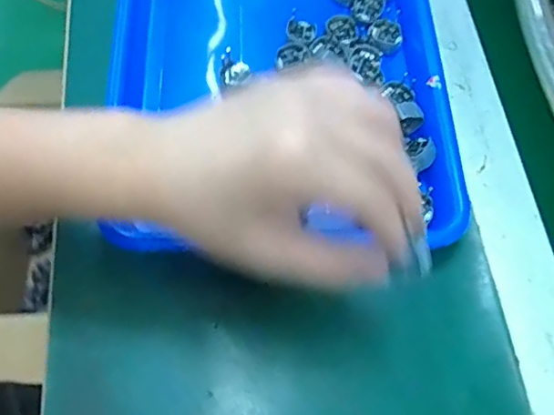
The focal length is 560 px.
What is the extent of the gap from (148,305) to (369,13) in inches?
11.87

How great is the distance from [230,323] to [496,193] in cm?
21.6

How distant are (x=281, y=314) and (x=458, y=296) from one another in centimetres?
12.2

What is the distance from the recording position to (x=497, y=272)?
1.272 feet

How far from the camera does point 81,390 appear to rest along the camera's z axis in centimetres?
35.6

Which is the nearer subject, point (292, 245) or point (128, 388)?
point (292, 245)

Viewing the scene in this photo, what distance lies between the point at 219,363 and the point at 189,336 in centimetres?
2.7

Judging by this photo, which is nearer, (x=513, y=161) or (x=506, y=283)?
(x=506, y=283)

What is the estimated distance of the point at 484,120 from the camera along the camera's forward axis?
17.42 inches

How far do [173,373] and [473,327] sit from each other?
0.661ft

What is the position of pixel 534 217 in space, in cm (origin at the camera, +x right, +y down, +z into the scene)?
(19.0, 0.7, 41.1)

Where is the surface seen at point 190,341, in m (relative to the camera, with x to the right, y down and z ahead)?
(-0.058, 0.091, 0.377)

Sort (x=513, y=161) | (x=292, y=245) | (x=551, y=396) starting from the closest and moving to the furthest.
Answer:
(x=292, y=245), (x=551, y=396), (x=513, y=161)

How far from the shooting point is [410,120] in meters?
0.411

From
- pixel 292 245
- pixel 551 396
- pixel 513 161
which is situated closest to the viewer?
pixel 292 245

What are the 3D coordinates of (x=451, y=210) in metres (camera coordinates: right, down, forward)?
(0.118, 0.002, 0.377)

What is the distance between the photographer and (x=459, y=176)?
388 mm

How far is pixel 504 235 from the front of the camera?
400 mm

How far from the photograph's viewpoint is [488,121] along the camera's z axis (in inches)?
17.46

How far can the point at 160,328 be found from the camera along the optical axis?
14.73 inches

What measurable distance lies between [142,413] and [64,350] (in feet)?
0.212

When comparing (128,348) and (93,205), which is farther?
(128,348)

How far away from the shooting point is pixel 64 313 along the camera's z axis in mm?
356
